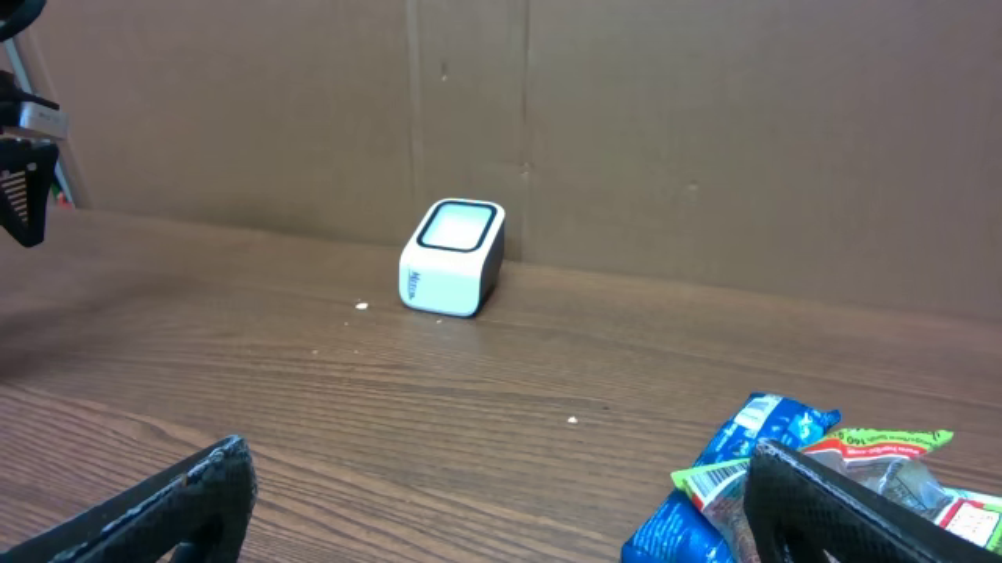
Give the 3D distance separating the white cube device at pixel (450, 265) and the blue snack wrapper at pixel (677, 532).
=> 317mm.
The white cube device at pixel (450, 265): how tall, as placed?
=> 88mm.
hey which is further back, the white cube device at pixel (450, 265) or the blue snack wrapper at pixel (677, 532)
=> The white cube device.
